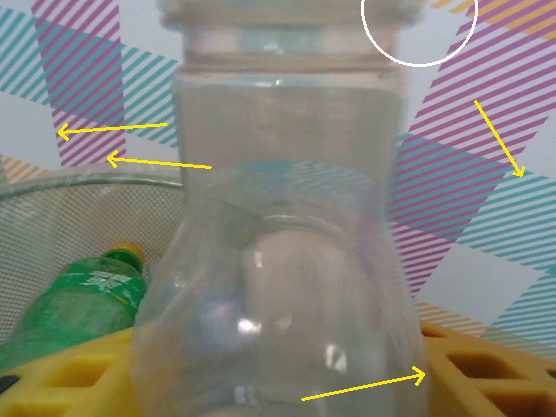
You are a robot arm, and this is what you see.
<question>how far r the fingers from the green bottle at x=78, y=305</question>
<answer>13.3 cm away.</answer>
